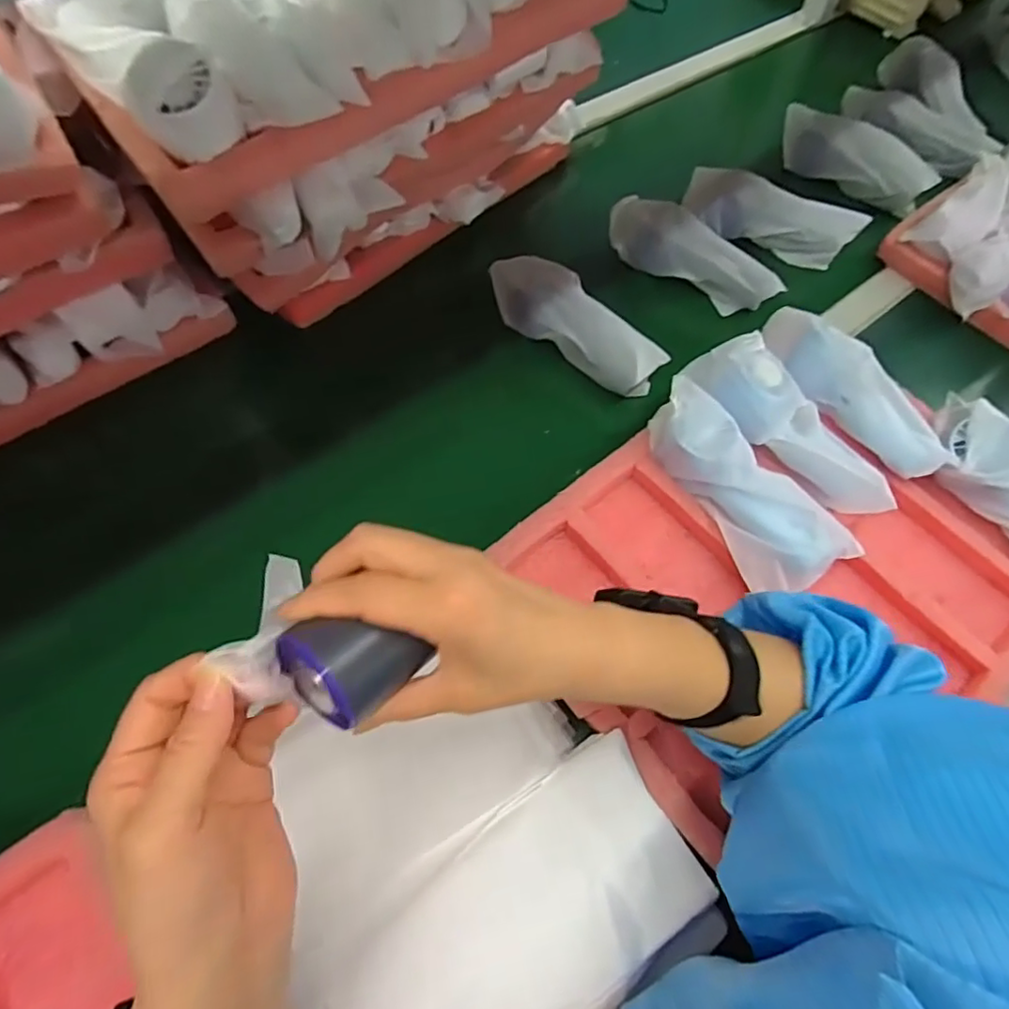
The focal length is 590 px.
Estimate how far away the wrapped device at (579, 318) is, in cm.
58.1
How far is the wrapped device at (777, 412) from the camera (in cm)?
49.0
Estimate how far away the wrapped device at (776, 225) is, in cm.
68.3
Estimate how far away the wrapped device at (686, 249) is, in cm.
64.3
